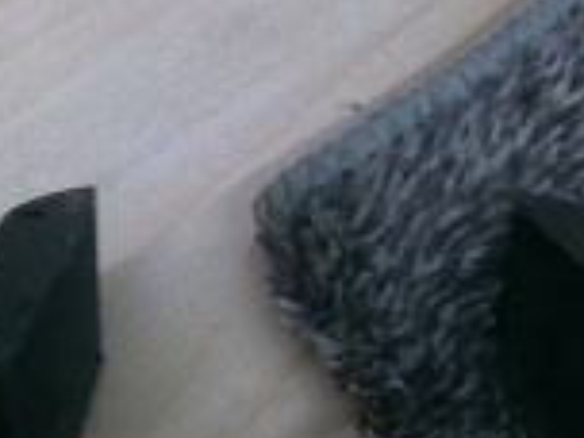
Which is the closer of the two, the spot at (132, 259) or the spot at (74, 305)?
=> The spot at (74, 305)
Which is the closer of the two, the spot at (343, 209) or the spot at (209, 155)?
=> The spot at (343, 209)
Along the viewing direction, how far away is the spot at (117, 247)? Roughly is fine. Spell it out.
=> Eleven centimetres
